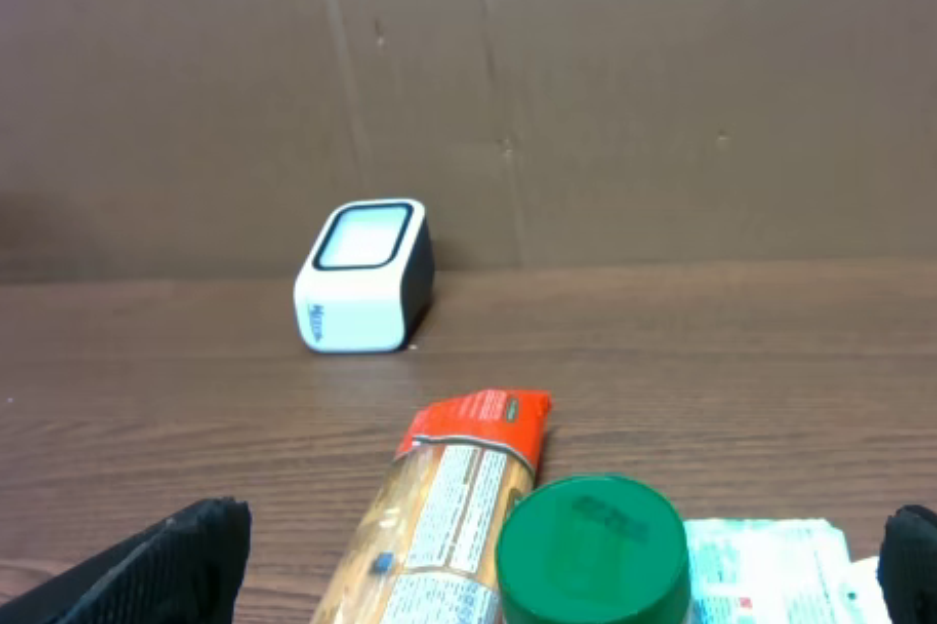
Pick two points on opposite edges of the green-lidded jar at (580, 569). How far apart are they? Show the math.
Physical size ≈ 6.2 cm
Edge pixels: (497, 569), (689, 569)
Size in the image = 689 - 497 = 192 px
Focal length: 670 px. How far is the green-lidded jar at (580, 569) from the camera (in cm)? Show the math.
Depth = focal length · physical size / size in the image = 670 · 6.2 / 192 = 21.6 cm
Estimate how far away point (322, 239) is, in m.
0.555
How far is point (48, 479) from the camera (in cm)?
42.1
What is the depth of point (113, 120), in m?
0.661
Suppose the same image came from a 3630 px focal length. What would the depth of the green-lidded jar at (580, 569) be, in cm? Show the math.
Depth = focal length · physical size / size in the image = 3630 · 6.2 / 192 = 117.2 cm
